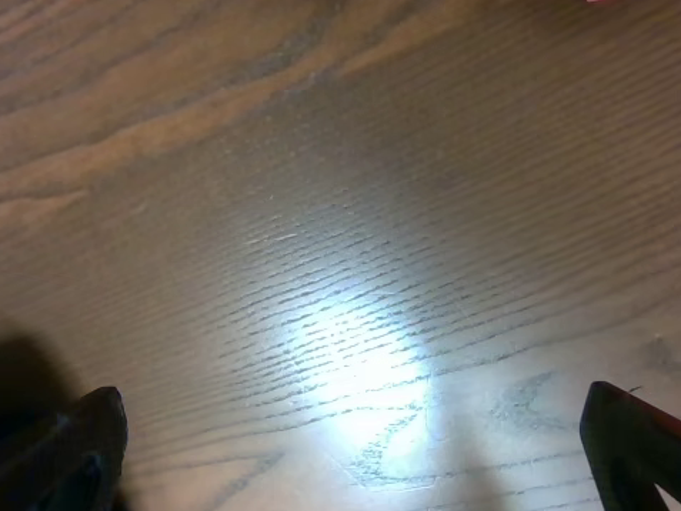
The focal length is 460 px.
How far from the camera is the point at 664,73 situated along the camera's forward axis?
0.20 metres

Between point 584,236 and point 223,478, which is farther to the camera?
point 223,478

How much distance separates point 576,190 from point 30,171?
0.27m

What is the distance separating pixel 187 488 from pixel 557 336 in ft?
0.80

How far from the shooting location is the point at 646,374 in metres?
0.24

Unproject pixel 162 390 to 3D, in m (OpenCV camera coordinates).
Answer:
(-0.105, 0.079, 0.274)

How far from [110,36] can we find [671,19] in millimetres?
246

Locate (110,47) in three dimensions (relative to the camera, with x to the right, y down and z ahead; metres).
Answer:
(-0.107, -0.097, 0.216)

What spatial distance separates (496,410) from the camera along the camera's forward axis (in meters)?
0.26

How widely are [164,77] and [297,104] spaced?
0.06 m

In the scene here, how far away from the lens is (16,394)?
0.937ft

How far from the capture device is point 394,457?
27.1cm

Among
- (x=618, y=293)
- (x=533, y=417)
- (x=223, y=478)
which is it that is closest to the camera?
(x=618, y=293)

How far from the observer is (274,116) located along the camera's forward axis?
218mm

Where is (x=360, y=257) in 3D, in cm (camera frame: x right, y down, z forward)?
(1.0, 0.1, 23.5)

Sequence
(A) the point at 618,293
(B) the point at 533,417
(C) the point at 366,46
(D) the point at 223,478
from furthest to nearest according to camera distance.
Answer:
(D) the point at 223,478, (B) the point at 533,417, (A) the point at 618,293, (C) the point at 366,46

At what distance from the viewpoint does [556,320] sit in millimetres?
235

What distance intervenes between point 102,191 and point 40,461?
19.5 centimetres

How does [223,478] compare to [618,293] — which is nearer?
[618,293]

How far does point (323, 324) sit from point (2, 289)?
183 millimetres

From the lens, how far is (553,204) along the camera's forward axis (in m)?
0.22

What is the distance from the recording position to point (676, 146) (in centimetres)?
20.3
